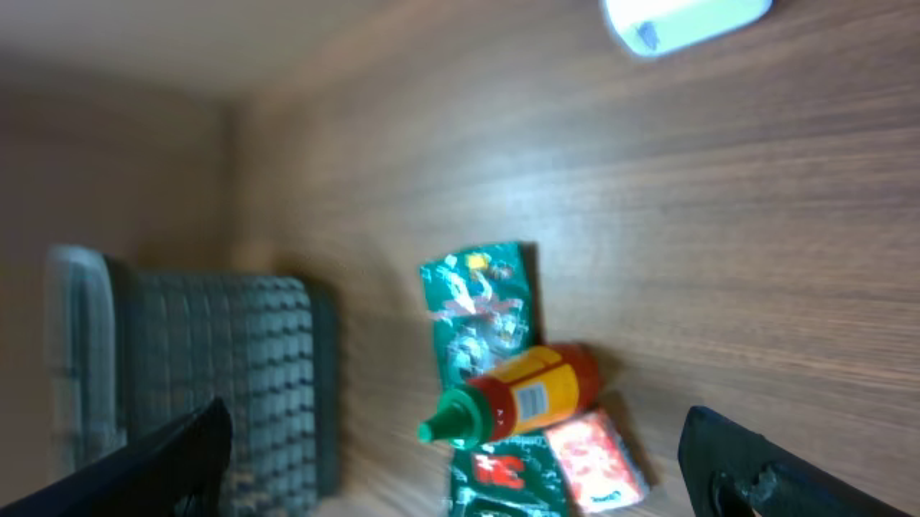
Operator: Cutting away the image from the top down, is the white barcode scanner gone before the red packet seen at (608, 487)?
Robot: Yes.
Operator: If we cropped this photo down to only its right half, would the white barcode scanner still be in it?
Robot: Yes.
